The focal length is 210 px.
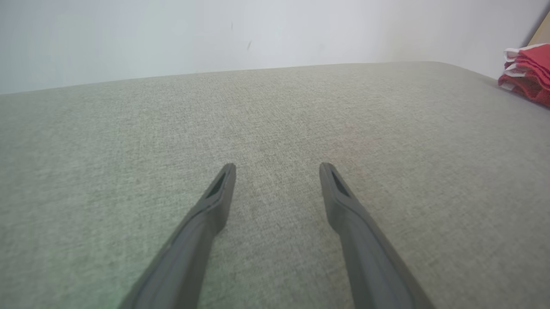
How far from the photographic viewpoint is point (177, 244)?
6.6 centimetres

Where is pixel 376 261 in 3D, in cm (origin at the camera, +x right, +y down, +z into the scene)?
(3.0, 2.9, 6.0)

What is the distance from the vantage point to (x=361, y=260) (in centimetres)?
6.3

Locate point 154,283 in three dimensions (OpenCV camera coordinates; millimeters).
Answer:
(-33, 33, 55)

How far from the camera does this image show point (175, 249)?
6.4 centimetres

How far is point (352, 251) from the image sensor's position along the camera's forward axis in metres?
0.07

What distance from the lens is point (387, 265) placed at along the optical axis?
58 millimetres

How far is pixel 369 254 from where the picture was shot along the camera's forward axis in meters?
0.06

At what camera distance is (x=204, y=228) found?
0.07m

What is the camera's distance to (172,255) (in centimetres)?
6.3

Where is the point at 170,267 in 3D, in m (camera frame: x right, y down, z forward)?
(-0.030, 0.030, 0.059)

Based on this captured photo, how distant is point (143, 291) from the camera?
0.174 ft
